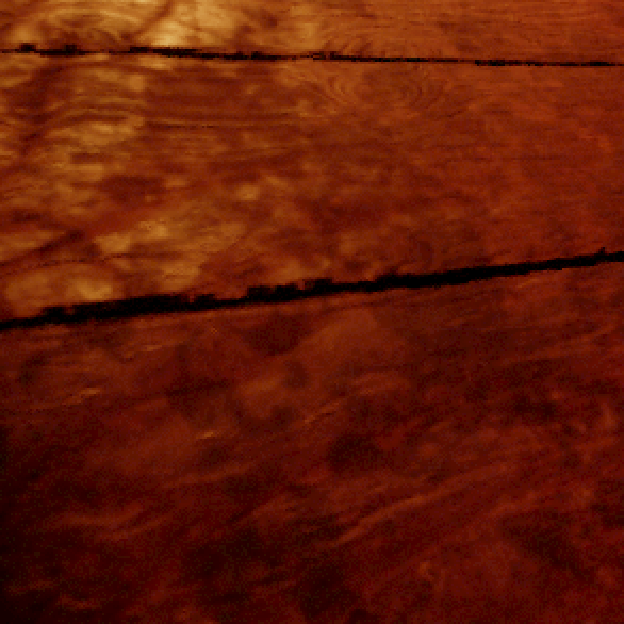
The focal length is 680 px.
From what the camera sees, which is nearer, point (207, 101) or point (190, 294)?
point (190, 294)

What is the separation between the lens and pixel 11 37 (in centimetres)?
53

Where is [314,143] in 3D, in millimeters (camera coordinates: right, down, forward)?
(3, -128, 513)

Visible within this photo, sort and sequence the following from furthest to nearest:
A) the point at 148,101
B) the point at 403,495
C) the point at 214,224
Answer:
the point at 148,101 > the point at 214,224 > the point at 403,495

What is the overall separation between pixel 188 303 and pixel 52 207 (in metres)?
0.11

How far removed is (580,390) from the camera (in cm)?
43

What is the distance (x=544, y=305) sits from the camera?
461 millimetres

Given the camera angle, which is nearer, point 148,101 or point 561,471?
point 561,471

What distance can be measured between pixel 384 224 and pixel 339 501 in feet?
0.63

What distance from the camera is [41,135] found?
0.49 m

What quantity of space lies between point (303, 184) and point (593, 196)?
24cm

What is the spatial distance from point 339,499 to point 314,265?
15 centimetres

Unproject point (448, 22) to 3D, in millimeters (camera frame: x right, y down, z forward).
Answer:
(131, -280, 618)

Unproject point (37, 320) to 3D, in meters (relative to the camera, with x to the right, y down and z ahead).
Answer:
(-0.15, 0.00, 0.42)

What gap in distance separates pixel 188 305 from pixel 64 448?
98 millimetres

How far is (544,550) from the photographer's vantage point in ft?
1.24

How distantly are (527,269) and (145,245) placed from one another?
0.84 feet

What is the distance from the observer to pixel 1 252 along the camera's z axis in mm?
439

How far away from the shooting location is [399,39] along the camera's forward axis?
59 centimetres

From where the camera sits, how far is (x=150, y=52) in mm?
542

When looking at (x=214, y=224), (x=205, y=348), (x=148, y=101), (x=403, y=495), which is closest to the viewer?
(x=403, y=495)

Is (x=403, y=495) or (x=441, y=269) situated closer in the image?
(x=403, y=495)

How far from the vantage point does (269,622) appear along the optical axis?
35 centimetres
